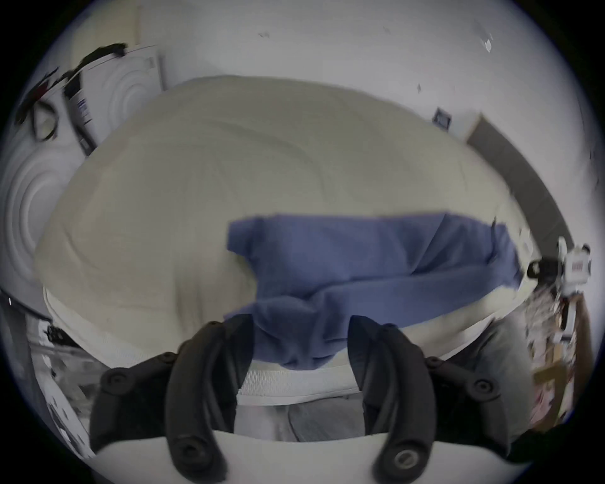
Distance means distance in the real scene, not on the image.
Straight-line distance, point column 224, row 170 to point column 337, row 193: 15.5cm.
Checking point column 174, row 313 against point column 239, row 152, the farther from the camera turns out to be point column 239, row 152.
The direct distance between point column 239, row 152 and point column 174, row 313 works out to 23.1cm.
